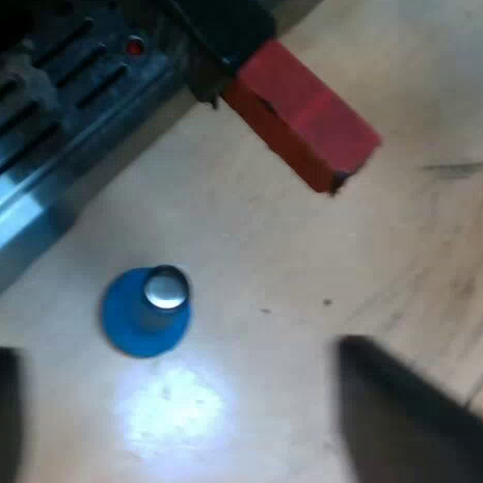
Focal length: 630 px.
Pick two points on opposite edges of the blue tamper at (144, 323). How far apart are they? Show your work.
Real span ~ 5.0 cm
Edges: (144, 267), (144, 357)
Span in the image = 357 - 267 = 90 px
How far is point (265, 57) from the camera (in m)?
0.19
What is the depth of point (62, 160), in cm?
31.8
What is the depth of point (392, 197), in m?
0.41
